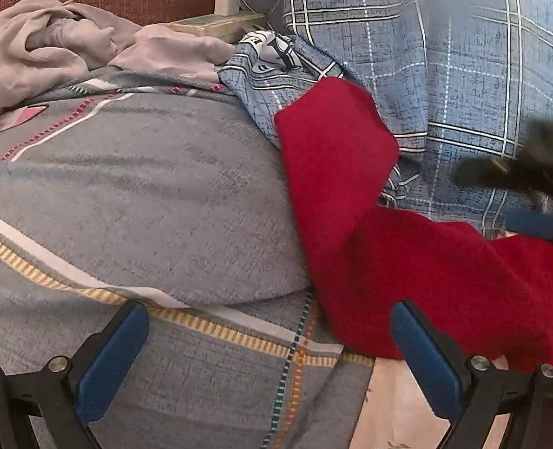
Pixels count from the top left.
[request] What's the spatial distance between pixel (249,216) and the red knit garment at (445,277)? Roughly is fine. Don't use digits.
[reply] Fifteen centimetres.
